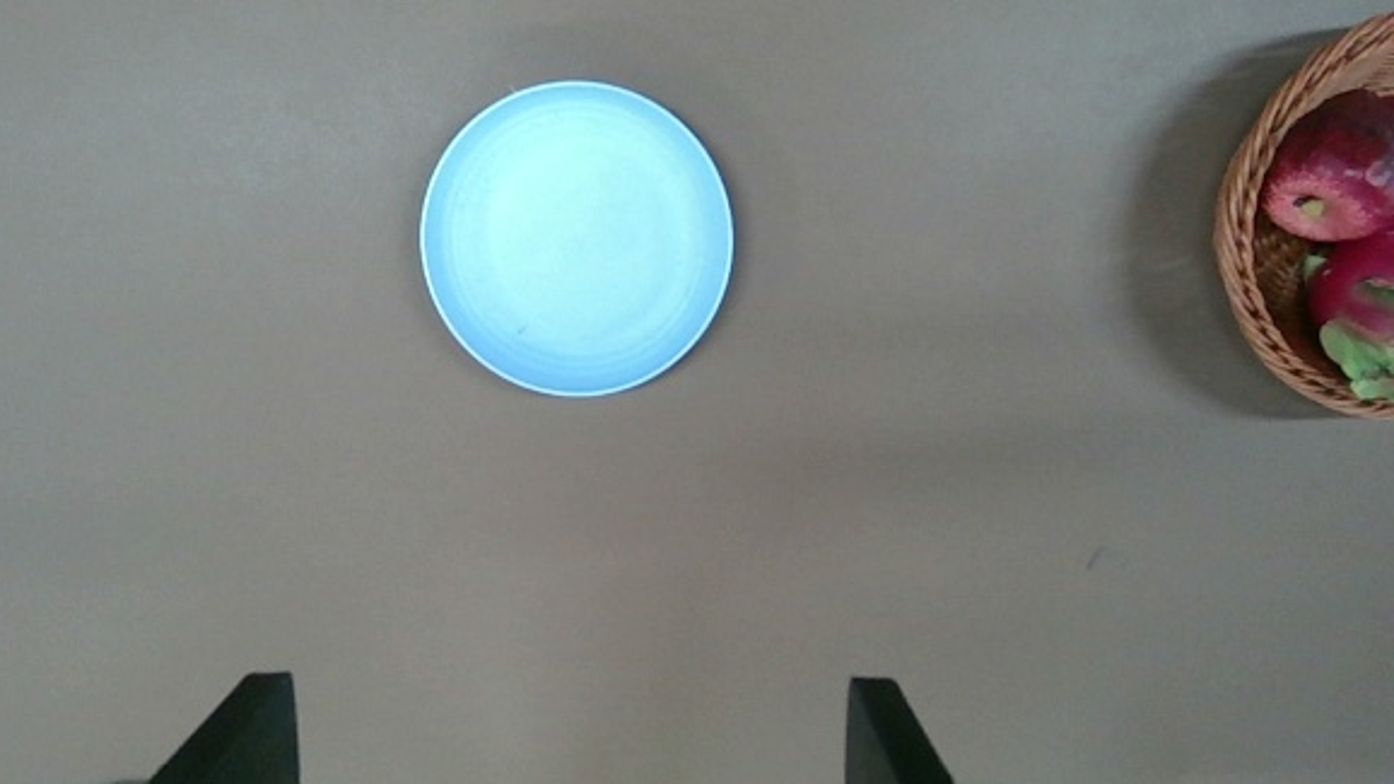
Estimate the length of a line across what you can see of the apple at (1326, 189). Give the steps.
Physical size ≈ 8.0 cm
Edge pixels: (1326, 100), (1326, 242)
Size in pixels = 242 − 100 = 142 px
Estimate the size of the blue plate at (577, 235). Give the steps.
Physical size ≈ 19.9 cm
Edge pixels: (420, 240), (734, 240)
Size in pixels = 734 − 420 = 314 px
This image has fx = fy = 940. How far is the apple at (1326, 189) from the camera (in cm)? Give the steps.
Distance = focal length × physical size ÷ size in pixels = 940 × 8.0 ÷ 142 = 53.0 cm
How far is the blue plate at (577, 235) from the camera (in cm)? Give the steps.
Distance = focal length × physical size ÷ size in pixels = 940 × 19.9 ÷ 314 = 59.6 cm
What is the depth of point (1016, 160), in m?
0.598
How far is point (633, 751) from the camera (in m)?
0.678
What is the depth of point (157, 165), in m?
0.608
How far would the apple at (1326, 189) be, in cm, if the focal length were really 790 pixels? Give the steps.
Distance = focal length × physical size ÷ size in pixels = 790 × 8.0 ÷ 142 = 44.5 cm
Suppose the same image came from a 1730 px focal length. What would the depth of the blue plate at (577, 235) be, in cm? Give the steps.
Distance = focal length × physical size ÷ size in pixels = 1730 × 19.9 ÷ 314 = 109.6 cm
